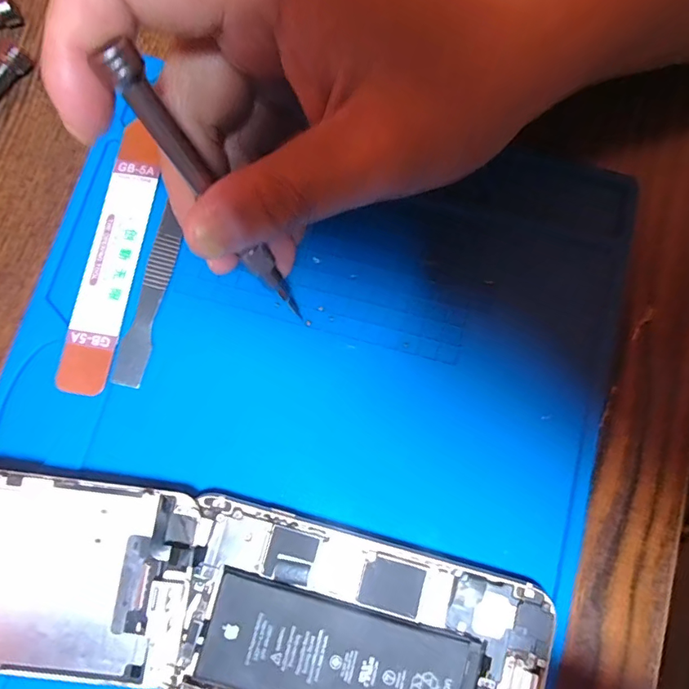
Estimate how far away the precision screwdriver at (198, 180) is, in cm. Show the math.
Opposite edges: (116, 37), (301, 317)
Physical span across the view ~ 10.8 cm
Apparent span = sqrt((301 - 116)**2 + (317 - 37)**2) = 336 px
Focal length ~ 470 px
Distance from the camera = focal length * physical span / apparent span = 470 * 10.8 / 336 = 15.1 cm
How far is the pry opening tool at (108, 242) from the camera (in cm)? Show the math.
Opposite edges: (143, 128), (76, 395)
Physical span across the view ~ 11.2 cm
Apparent span = sqrt((143 - 76)**2 + (395 - 128)**2) = 275 px
Distance from the camera = focal length * physical span / apparent span = 470 * 11.2 / 275 = 19.1 cm
